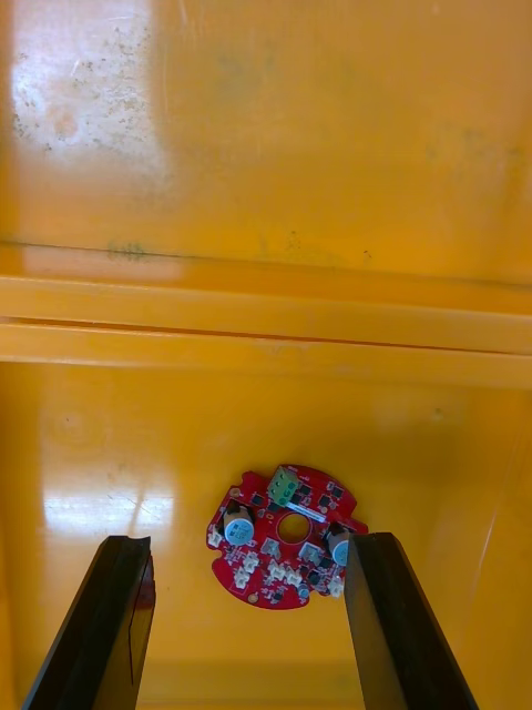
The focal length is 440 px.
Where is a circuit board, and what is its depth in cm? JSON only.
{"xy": [266, 568], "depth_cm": 25.3}
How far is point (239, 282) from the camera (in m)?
0.178
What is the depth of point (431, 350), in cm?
16.6
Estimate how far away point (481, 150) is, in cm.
20.7
